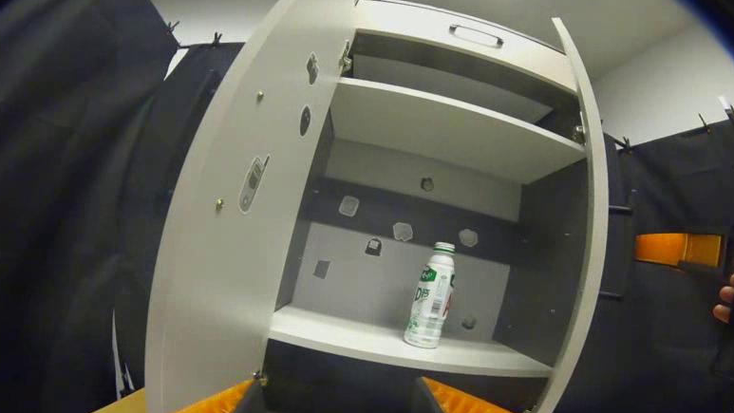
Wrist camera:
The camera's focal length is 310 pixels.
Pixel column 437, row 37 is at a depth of 50.2cm.
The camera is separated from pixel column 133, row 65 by 66.0cm.
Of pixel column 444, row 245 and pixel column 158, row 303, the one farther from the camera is pixel column 444, row 245.
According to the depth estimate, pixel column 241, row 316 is 25.7cm from the camera.
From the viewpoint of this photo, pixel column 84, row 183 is 54.6cm away.
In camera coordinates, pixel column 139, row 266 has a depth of 74.4cm.
